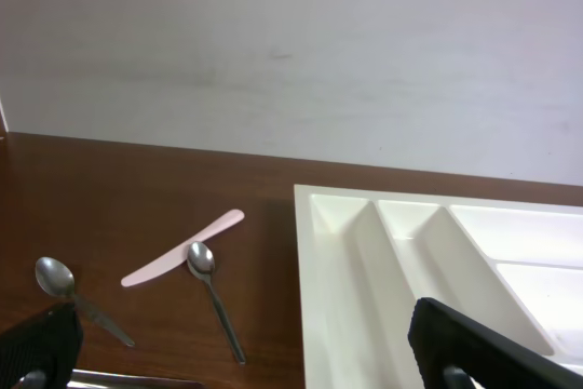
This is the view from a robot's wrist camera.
(1) Leave the rightmost of the two items and take the other. Which one gets taken, the small spoon seen at (70, 293) or the pink knife seen at (180, 251)?
Solution: The small spoon
(2) If a sideways scanning beam hits the small spoon seen at (70, 293) after the pink knife seen at (180, 251), is it travelling toward the right or left?
Solution: Left
